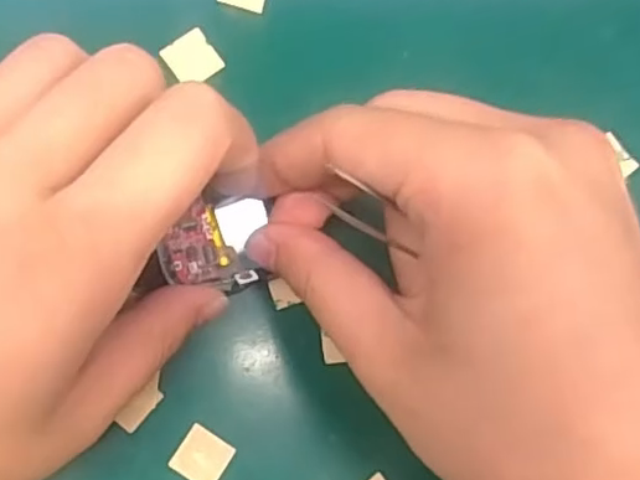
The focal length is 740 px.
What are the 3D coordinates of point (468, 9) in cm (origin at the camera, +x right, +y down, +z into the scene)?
(4.7, -7.5, 26.7)

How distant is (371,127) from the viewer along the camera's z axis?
180 mm

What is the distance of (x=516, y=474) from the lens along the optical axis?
0.553 ft

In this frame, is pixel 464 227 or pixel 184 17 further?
pixel 184 17

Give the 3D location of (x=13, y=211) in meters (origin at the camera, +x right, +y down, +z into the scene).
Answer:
(-0.064, -0.006, 0.149)

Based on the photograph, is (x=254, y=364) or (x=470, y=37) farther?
(x=470, y=37)

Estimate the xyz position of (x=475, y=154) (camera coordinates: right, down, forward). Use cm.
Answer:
(3.1, -1.7, 16.3)

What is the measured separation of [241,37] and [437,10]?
0.067 m

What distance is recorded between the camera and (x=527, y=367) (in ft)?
0.532

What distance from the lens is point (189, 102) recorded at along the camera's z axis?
0.162 meters

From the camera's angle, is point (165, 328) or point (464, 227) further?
point (165, 328)

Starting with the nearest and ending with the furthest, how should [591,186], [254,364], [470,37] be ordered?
[591,186] < [254,364] < [470,37]

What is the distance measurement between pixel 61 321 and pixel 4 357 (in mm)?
14

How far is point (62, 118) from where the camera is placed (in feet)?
0.538

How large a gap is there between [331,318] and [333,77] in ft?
0.300

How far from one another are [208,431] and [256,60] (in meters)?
0.118

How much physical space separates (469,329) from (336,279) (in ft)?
0.143

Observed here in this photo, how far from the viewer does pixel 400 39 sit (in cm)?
25.9

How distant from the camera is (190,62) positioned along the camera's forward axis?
0.235m

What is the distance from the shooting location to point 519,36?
0.272 meters

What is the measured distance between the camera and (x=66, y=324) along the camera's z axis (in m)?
0.149

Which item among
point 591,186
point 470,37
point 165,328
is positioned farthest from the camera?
point 470,37
